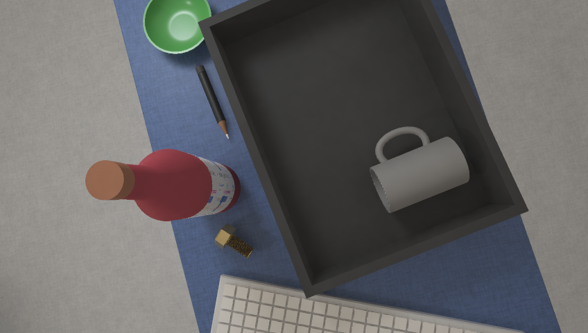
Question: Quick one: depth of the bolt at pixel (x=233, y=241)?
Answer: 55.4 centimetres

Question: please estimate depth for the bottle at pixel (x=167, y=184)
Answer: 35.5 centimetres

Question: What depth would a depth sensor at the camera report for the marker at pixel (x=211, y=98)?
Answer: 58.2 centimetres

Question: What is the depth separation between pixel (x=304, y=195) and pixel (x=67, y=78), the farther of the two?
Answer: 102.6 centimetres

Question: How far is the bowl at pixel (x=175, y=24) from where the picture was taken?
Answer: 60.6 centimetres

Question: Is pixel (x=422, y=226) more than 90 centimetres from where the picture was taken? Write 1 for yes and 0 for no.
Answer: 0

